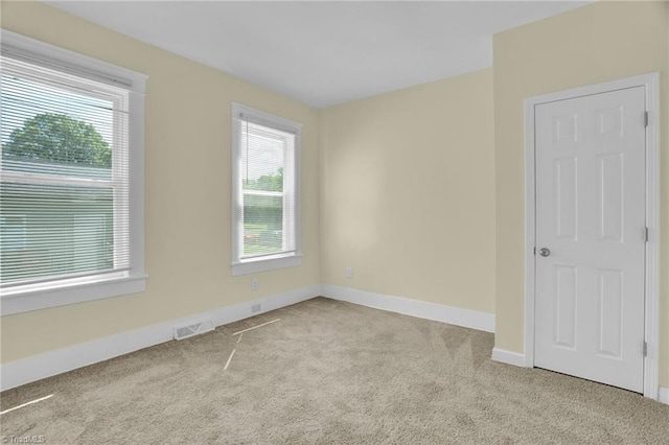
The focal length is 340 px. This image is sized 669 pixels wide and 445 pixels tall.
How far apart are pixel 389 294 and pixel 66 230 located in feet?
10.8

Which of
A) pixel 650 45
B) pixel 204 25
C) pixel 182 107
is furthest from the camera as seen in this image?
pixel 182 107

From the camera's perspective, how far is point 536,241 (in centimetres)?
267

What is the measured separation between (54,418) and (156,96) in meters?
2.55

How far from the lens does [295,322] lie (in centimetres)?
376

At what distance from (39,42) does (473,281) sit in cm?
421

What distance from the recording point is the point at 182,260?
10.8 feet

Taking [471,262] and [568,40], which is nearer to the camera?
[568,40]

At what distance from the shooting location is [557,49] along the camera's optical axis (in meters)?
2.57

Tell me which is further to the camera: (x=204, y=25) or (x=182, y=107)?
(x=182, y=107)

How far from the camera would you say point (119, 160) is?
9.41 feet

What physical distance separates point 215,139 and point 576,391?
375 cm

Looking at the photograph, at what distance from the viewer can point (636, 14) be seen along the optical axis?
2275 millimetres

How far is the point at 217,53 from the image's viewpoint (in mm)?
3211

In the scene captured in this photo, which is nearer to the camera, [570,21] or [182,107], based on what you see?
[570,21]

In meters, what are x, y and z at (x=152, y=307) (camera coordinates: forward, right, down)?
(3.07, -1.64, 0.77)

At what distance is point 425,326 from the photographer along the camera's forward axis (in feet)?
11.9

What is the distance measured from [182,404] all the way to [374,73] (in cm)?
343

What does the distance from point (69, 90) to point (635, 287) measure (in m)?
4.29

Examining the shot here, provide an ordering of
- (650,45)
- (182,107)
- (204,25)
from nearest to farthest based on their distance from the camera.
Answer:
(650,45) → (204,25) → (182,107)

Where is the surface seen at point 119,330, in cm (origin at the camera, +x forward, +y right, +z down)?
(285, -180, 91)

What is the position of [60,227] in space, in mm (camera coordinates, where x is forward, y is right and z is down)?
(2555, -2062, 35)

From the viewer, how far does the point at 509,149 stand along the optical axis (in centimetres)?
276
